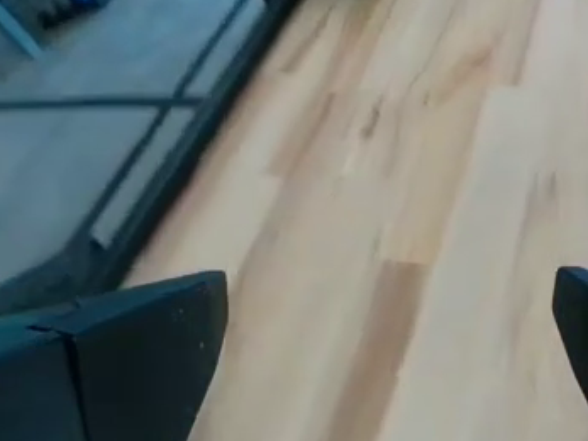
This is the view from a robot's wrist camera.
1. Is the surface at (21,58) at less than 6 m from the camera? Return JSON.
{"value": true}
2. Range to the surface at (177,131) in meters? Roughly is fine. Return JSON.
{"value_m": 2.1}
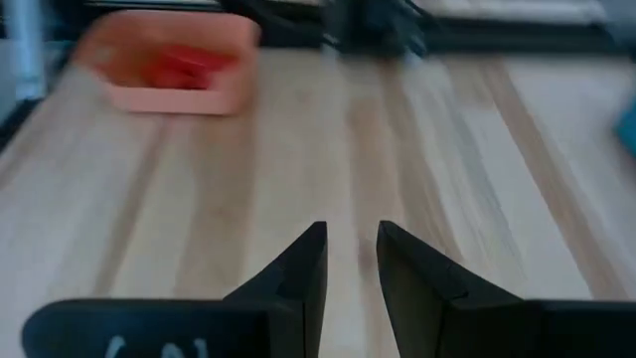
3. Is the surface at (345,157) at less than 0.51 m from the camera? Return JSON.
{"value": true}
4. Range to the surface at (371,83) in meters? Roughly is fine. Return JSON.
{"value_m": 0.4}
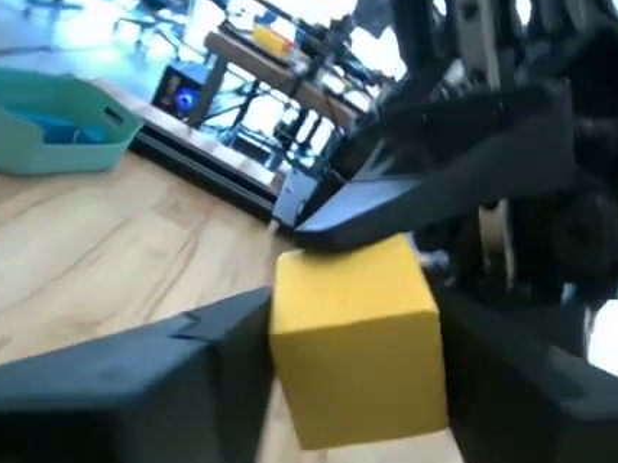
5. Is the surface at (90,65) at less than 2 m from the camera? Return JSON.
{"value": false}
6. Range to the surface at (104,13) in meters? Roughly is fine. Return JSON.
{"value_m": 4.0}
